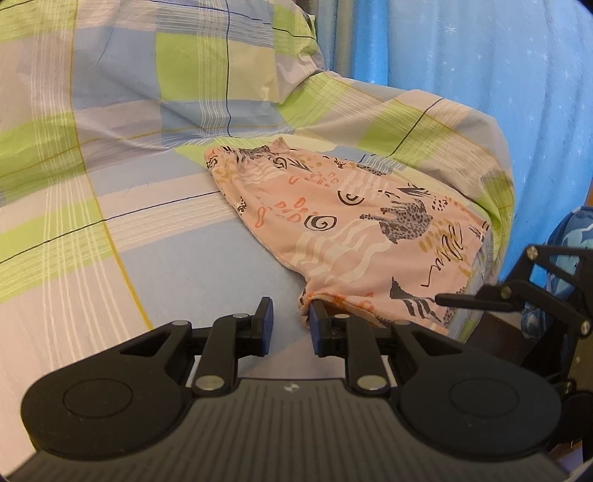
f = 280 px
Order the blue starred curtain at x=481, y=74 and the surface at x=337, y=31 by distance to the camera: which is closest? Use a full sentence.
Between the blue starred curtain at x=481, y=74 and the surface at x=337, y=31, the one closer to the camera is the blue starred curtain at x=481, y=74.
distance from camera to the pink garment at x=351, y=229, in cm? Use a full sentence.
The depth at the pink garment at x=351, y=229 is 24.2cm.
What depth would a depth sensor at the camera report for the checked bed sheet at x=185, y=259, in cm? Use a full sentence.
The estimated depth of the checked bed sheet at x=185, y=259 from the camera is 19.8cm.
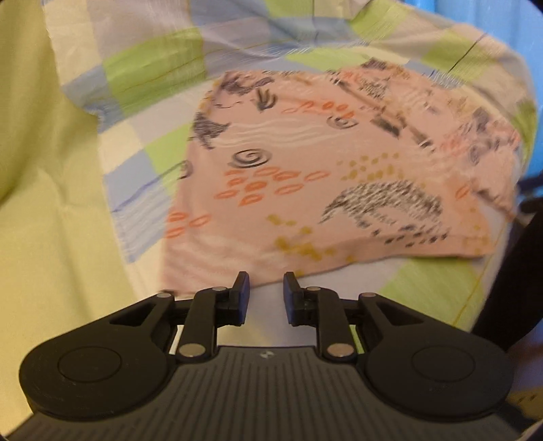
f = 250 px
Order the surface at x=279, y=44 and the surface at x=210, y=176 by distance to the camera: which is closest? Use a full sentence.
Between the surface at x=279, y=44 and the surface at x=210, y=176, the one closer to the camera is the surface at x=210, y=176.
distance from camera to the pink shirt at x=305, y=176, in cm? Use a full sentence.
The depth at the pink shirt at x=305, y=176 is 22.5cm.
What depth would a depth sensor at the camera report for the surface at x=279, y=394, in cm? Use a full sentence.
The estimated depth of the surface at x=279, y=394 from the camera is 4.6cm.
